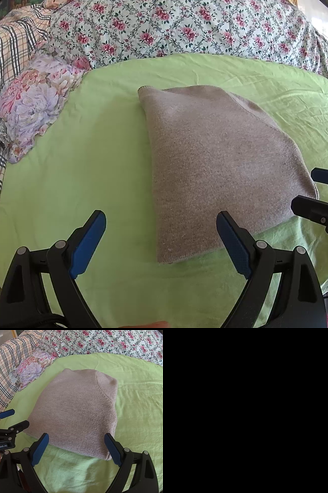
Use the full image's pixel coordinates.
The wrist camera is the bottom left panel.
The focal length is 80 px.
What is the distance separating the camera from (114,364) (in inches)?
13.23

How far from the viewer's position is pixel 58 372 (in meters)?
0.404

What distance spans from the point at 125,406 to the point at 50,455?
0.240 meters

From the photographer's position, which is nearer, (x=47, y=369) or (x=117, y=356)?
(x=117, y=356)

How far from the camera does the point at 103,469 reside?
11.8 centimetres

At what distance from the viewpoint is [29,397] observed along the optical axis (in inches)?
12.98

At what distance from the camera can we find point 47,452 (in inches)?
6.19

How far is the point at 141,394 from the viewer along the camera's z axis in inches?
8.39

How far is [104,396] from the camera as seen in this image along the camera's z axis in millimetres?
179

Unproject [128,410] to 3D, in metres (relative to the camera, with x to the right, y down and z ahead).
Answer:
(0.133, -0.003, 0.189)

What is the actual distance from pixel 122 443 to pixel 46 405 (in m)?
0.202

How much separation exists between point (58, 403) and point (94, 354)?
1.419ft

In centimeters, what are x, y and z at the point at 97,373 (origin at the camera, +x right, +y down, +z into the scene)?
(5.6, -13.4, 24.7)

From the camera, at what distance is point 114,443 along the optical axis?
0.084 metres

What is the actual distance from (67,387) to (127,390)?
0.213m

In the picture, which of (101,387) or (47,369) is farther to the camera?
(47,369)

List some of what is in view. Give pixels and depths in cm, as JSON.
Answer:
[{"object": "sheet", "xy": [143, 410], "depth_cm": 17.2}]
